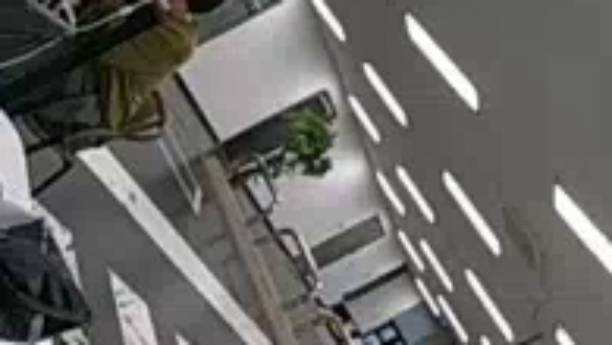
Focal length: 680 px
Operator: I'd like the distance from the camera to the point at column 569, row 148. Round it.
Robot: The point at column 569, row 148 lies at roughly 4.5 metres from the camera.
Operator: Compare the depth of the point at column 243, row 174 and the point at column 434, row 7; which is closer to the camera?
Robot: The point at column 243, row 174 and the point at column 434, row 7 differ in depth, and the closer of them is the point at column 434, row 7.
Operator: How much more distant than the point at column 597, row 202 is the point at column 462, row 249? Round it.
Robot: Taking the point at column 597, row 202 as the reference, the point at column 462, row 249 is farther away by 3.3 metres.
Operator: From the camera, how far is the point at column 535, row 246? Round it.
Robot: The camera is separated from the point at column 535, row 246 by 6.1 metres.
